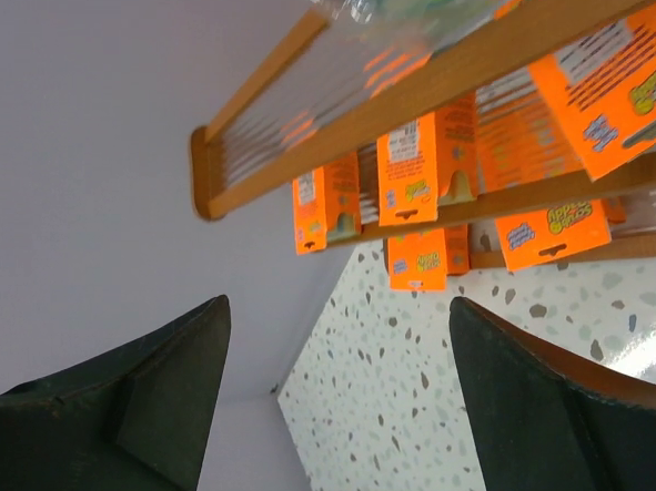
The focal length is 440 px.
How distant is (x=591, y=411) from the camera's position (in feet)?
0.207

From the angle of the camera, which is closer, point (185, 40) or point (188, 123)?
point (185, 40)

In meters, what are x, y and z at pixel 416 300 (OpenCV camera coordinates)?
(0.131, 0.082, 0.636)

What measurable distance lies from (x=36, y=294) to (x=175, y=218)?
22.0 centimetres

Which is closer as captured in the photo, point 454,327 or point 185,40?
point 454,327

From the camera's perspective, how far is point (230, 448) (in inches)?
38.98

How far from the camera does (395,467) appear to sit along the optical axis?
684 millimetres

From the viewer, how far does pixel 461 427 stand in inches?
22.32

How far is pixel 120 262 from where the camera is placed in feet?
2.018

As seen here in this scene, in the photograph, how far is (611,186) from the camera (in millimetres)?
258

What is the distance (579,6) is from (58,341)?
778 mm

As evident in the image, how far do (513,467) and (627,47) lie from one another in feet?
0.709

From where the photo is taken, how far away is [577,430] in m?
0.067

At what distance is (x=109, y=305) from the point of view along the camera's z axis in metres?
0.669

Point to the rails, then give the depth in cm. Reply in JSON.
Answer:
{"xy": [423, 84], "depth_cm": 20.5}

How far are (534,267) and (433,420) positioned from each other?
27.5 centimetres

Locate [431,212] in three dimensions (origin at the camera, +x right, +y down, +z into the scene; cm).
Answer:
(7.7, -2.5, 32.2)

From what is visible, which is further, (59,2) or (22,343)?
(22,343)
